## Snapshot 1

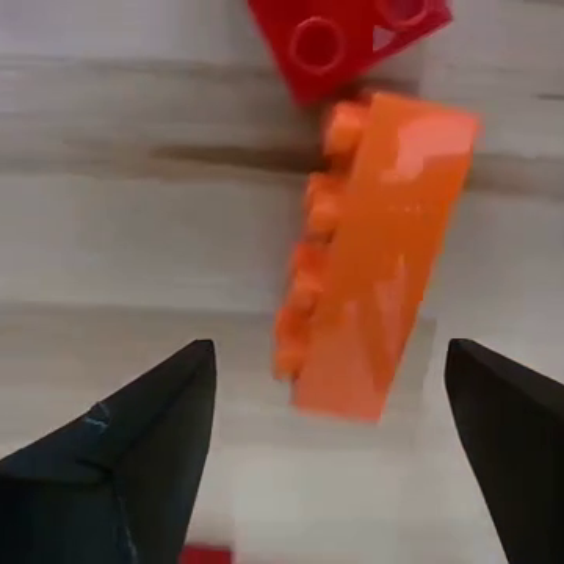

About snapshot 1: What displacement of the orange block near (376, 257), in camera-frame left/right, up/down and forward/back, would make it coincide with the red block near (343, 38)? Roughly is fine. 6mm to the left, 40mm up, 2mm back
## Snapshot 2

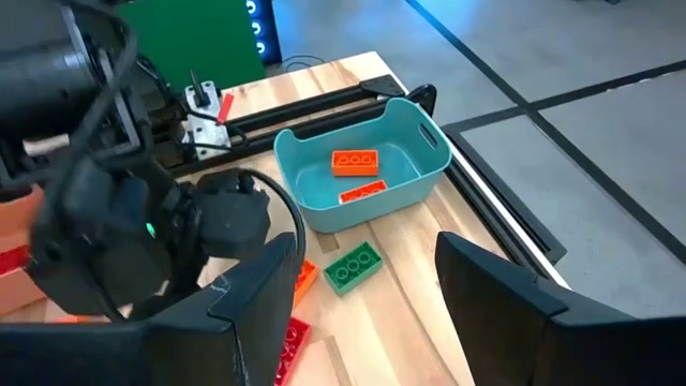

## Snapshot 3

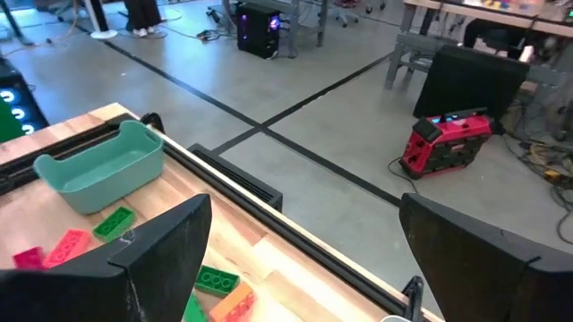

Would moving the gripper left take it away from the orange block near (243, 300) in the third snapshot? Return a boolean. false
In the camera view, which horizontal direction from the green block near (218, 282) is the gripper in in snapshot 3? right
